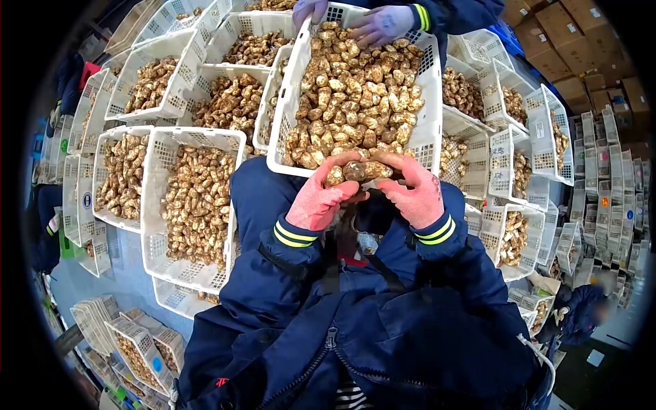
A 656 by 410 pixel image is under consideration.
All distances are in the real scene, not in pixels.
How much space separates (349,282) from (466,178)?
900mm

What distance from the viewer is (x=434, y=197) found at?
0.268m

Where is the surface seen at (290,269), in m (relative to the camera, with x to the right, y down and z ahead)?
(-0.080, 0.097, 0.297)

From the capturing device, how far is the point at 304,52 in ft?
1.274

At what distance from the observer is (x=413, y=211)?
0.921 feet

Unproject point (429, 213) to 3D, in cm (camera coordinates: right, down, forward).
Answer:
(11.8, 1.2, 27.1)

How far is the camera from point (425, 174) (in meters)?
0.267

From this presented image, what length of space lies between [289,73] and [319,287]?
41.9 centimetres

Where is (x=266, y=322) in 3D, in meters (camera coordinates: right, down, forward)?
(-0.112, 0.170, 0.256)

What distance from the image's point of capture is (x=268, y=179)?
388mm

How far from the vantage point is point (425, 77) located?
461 millimetres

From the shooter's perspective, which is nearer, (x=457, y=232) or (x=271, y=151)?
(x=457, y=232)

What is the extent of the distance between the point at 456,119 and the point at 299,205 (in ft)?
2.853

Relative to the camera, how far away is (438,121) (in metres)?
0.419

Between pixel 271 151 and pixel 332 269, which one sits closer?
pixel 271 151

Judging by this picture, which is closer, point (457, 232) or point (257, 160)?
point (457, 232)

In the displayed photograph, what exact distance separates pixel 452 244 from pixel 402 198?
102mm

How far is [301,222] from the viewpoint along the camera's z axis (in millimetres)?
294

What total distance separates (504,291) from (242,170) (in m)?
0.571

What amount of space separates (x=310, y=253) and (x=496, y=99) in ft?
3.339

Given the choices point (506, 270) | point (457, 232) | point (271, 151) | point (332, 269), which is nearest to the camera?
point (457, 232)

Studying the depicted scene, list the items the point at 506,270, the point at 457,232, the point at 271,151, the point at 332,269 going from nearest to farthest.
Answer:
1. the point at 457,232
2. the point at 271,151
3. the point at 332,269
4. the point at 506,270

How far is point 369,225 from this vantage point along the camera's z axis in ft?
2.367
